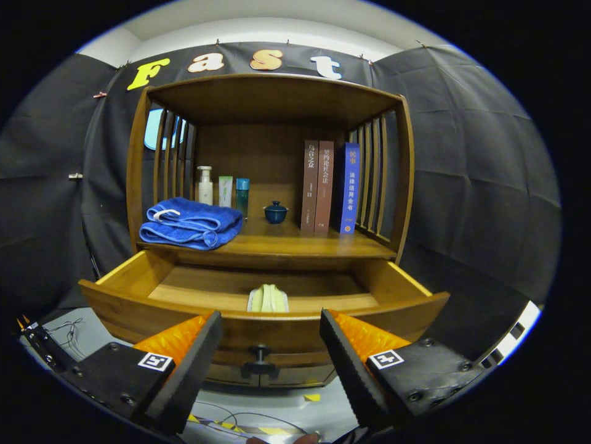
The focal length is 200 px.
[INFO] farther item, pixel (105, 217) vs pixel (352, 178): Pixel (105, 217).
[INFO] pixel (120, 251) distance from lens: 87.3 cm.
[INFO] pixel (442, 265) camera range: 69.8 cm.
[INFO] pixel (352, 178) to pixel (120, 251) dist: 130.1 cm.
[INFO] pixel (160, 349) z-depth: 6.6 cm.
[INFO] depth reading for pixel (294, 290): 41.0 cm.
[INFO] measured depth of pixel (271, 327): 17.5 cm.
